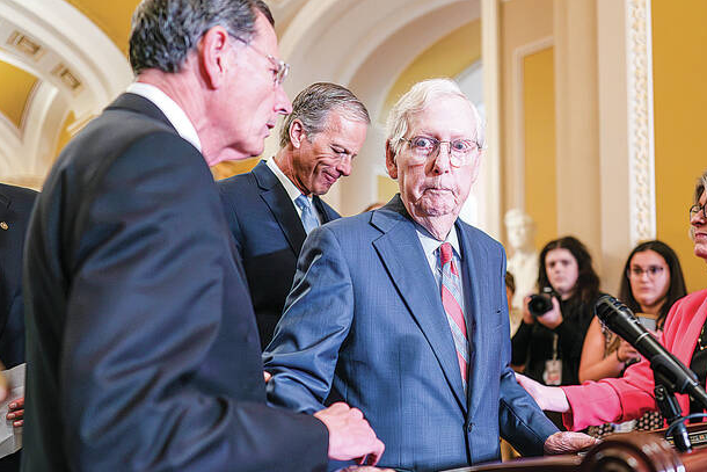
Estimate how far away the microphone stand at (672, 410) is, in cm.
118.4
